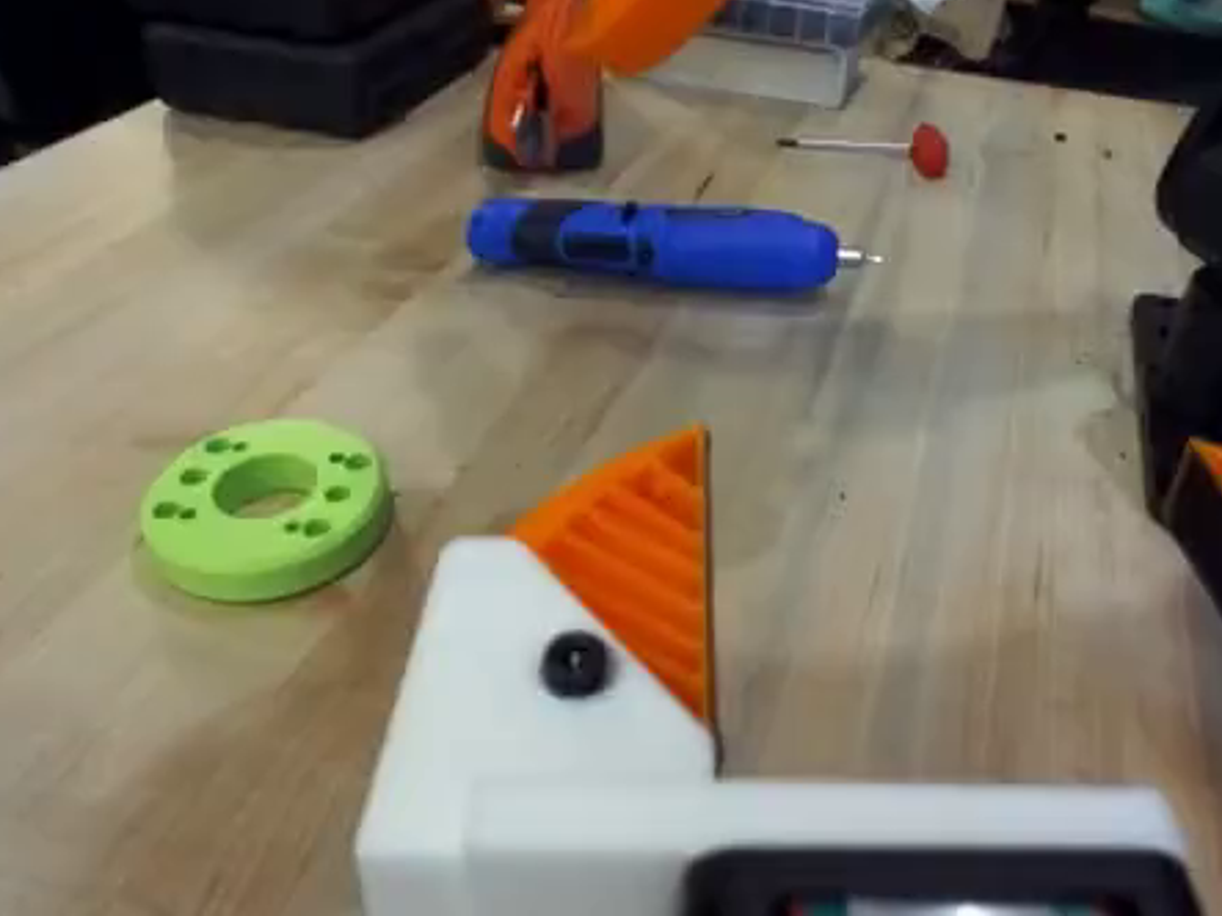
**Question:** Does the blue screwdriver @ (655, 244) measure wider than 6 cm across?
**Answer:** No.

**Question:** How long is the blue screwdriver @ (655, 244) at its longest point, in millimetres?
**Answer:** 202 mm.

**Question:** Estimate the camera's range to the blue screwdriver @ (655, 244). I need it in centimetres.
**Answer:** 54.0 cm.

